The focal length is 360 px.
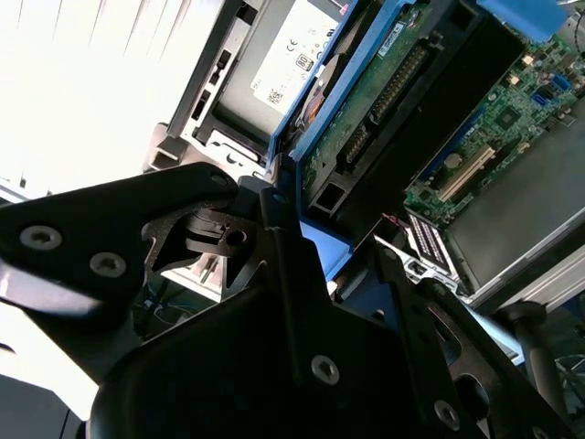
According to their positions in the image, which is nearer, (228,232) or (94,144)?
(228,232)

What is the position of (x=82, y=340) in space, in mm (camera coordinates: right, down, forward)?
(-37, 22, 64)

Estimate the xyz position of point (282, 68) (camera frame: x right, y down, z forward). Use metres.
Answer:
(-0.006, -0.113, 0.273)

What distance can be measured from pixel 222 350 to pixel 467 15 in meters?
0.100

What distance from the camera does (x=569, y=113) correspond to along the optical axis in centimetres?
40.2

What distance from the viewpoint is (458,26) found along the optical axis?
9.5 cm

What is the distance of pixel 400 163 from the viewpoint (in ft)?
0.378

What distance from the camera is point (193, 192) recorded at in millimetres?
97

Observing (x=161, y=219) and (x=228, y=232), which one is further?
(x=228, y=232)

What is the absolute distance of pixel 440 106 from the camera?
0.342 ft

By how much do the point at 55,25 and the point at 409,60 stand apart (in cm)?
47.0

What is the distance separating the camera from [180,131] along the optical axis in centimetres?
29.4

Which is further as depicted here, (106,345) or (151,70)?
(151,70)

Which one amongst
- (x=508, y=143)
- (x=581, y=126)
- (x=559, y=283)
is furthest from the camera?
(x=559, y=283)

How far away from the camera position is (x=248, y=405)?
2.41 inches

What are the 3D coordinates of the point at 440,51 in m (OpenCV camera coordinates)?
(0.041, -0.045, 0.098)

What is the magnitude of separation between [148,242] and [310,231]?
5.7 cm

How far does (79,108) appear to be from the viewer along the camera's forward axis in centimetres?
46.5

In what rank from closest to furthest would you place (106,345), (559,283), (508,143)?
(106,345) → (508,143) → (559,283)

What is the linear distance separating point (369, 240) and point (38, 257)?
0.337 feet

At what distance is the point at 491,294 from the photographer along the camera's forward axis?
14.13 inches

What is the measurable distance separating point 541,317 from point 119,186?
27.23 inches

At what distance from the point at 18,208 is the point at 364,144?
0.303 ft
